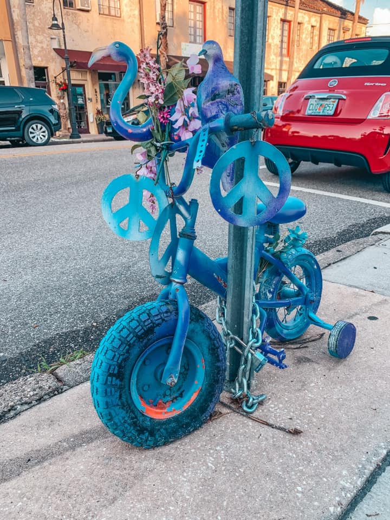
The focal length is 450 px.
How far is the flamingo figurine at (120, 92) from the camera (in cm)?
171.3
